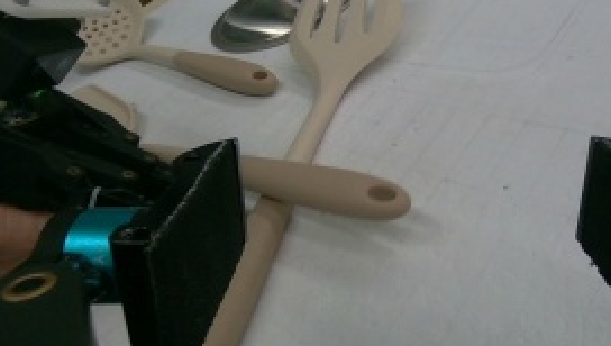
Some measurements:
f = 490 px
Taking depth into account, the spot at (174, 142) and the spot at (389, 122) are 15.5 cm apart.
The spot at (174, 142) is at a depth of 34.3 cm.
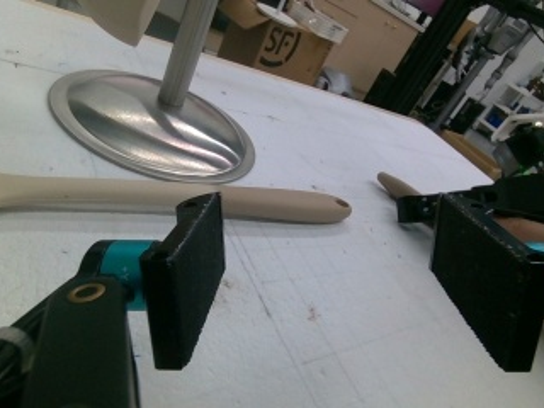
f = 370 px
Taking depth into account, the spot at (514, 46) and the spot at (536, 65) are 217.0 cm apart.
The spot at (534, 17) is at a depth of 109.1 cm.
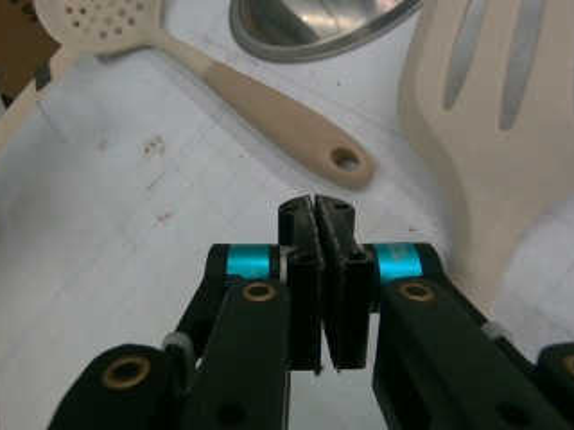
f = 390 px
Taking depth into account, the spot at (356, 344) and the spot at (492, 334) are 2.4 cm apart.
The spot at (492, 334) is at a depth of 6.4 cm.
